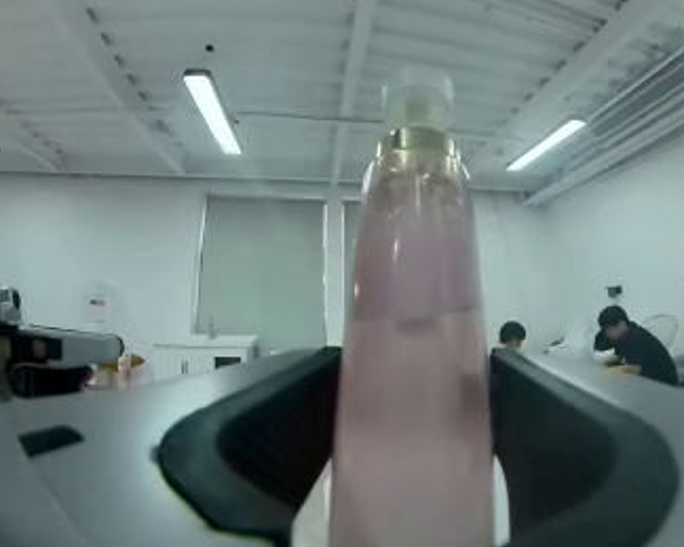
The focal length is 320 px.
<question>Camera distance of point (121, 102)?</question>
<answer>225.4 centimetres</answer>
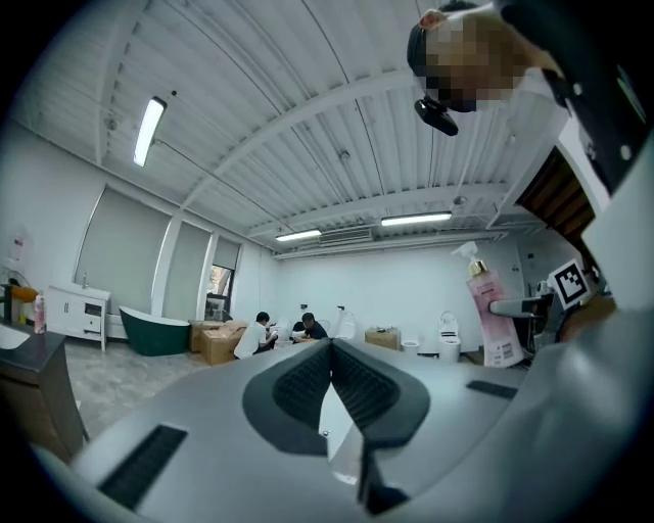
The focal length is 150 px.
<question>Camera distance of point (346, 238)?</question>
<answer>344.6 centimetres</answer>
